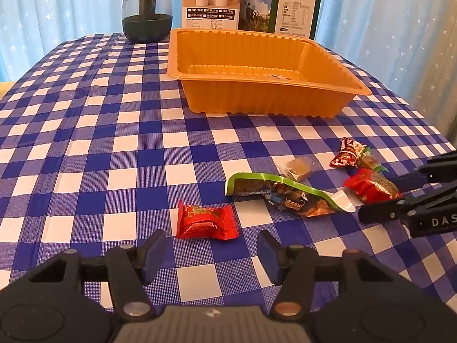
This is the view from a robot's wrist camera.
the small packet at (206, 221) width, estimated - 23 mm
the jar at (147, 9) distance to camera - 525 mm
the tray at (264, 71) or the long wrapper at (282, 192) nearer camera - The long wrapper
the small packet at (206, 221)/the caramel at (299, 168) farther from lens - The caramel
